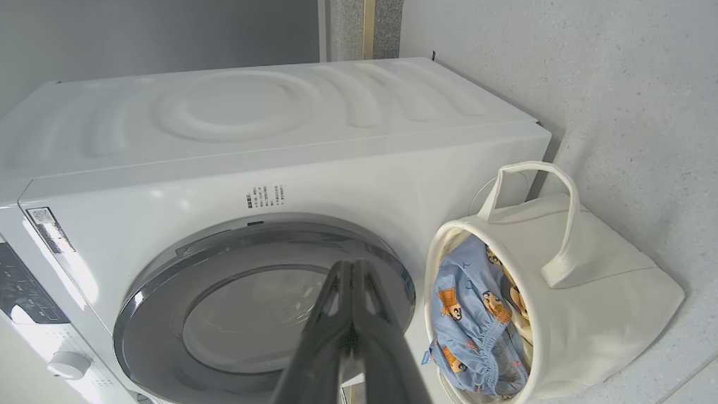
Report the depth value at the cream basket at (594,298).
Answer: 14.7 in
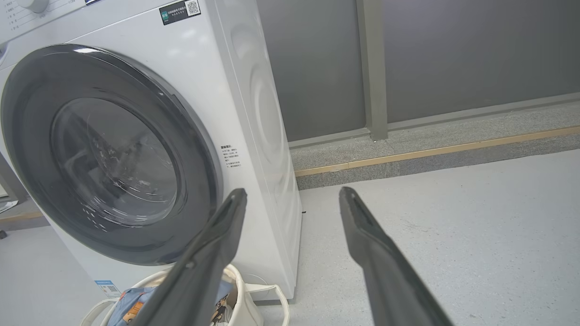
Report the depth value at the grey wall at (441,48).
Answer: 48.9 in
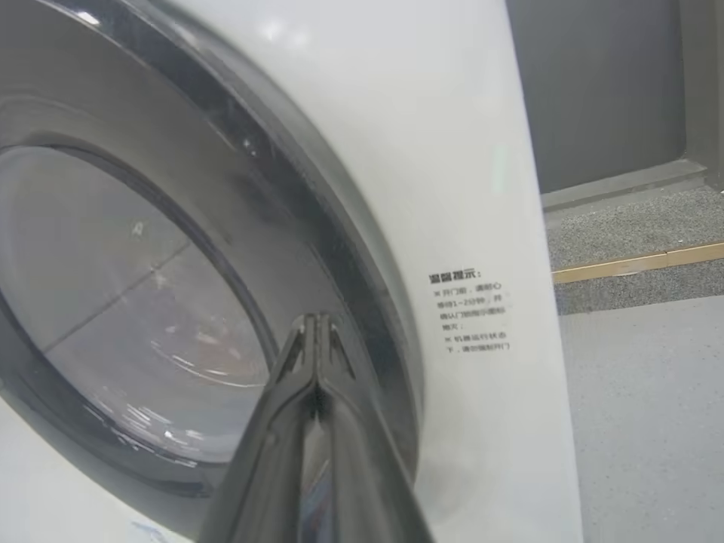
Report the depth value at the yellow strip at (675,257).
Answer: 30.4 in
